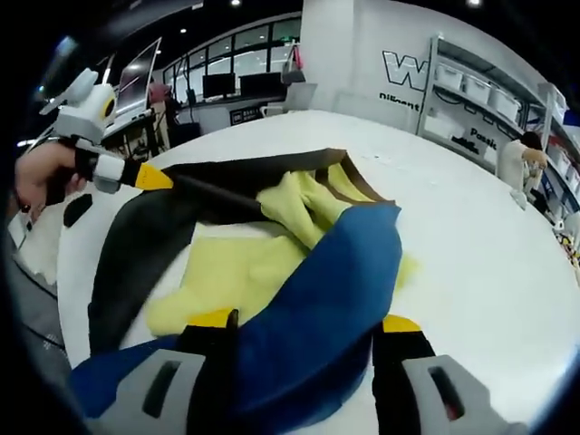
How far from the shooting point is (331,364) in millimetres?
70

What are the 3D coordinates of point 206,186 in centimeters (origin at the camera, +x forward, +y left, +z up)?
(17.6, 9.7, 4.1)

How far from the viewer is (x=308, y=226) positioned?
14.8 cm

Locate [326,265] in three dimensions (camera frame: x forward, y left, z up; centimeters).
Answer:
(10.0, -1.4, -2.1)

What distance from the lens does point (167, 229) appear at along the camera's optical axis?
0.15m

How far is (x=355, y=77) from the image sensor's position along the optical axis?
182.5 cm

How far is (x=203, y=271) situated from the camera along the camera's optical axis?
137 mm

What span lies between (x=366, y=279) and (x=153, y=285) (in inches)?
6.50

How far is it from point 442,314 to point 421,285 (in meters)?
0.04

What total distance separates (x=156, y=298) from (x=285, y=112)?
2308 millimetres

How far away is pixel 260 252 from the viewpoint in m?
0.15

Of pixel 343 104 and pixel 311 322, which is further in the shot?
pixel 343 104

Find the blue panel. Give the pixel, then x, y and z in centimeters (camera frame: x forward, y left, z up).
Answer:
(335, 281), at (9.3, -1.8, -2.8)

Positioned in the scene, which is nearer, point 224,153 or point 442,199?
point 442,199

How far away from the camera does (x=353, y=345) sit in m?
0.07

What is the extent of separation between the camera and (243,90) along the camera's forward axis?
262.7 cm

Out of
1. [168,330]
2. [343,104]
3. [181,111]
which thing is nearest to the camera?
[168,330]
